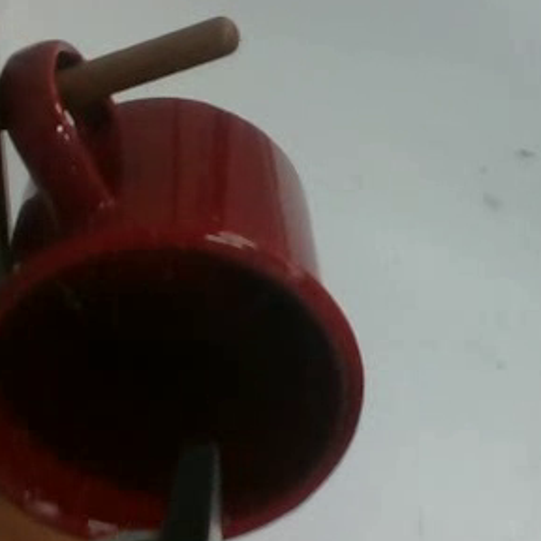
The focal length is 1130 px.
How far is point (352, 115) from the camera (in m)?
0.633
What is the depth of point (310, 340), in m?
0.313
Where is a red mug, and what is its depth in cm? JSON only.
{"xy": [162, 320], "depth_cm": 36.7}
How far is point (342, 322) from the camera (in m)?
0.273
